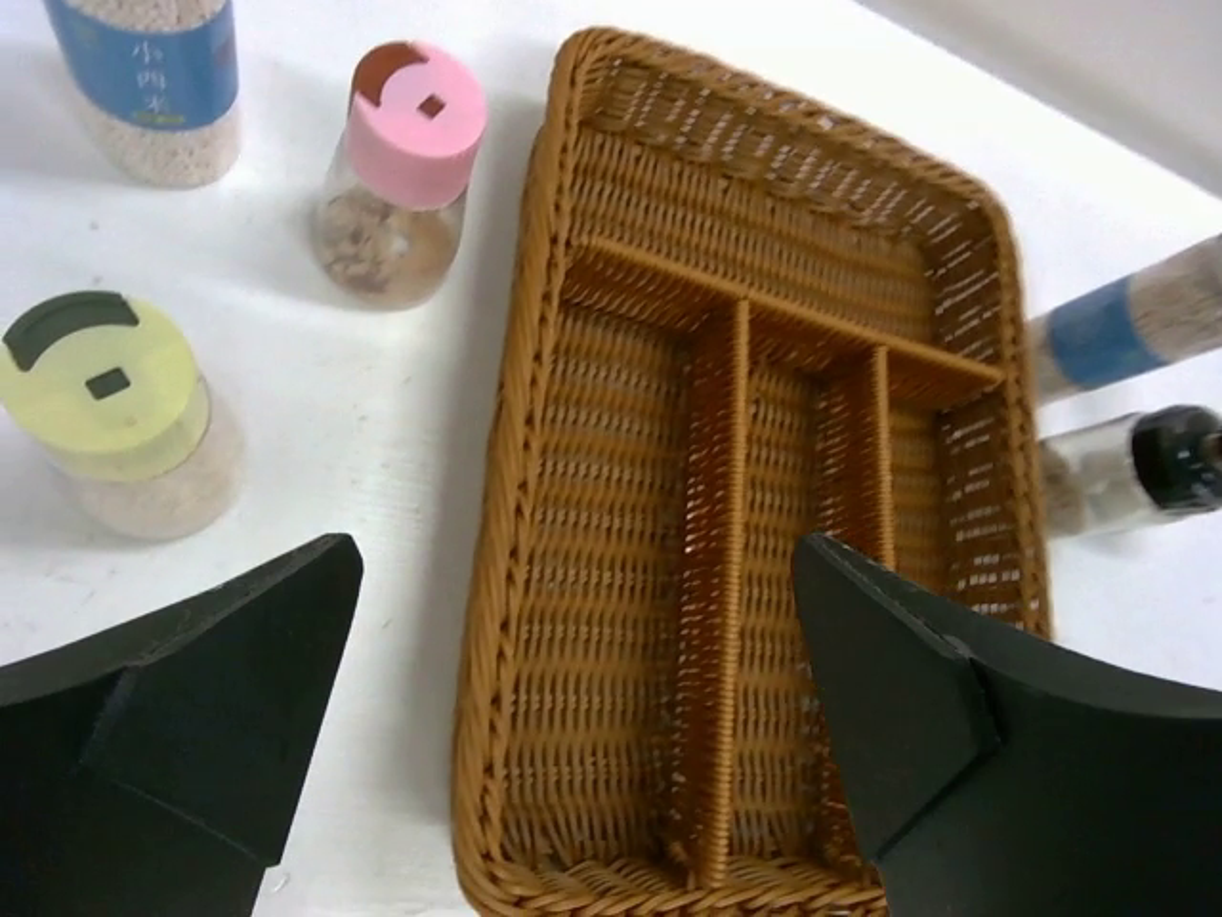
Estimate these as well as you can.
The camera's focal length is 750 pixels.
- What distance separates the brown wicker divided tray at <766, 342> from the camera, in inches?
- Depth: 15.2 inches.
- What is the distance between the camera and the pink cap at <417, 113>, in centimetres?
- 25.6 centimetres, roughly.
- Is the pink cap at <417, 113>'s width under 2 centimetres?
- no
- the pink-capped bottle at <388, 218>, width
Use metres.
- Around 0.050 metres across.
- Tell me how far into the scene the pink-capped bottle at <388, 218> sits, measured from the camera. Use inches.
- Somewhere near 11.2 inches.
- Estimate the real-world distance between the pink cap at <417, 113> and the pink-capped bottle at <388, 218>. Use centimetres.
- Somewhere around 4.4 centimetres.
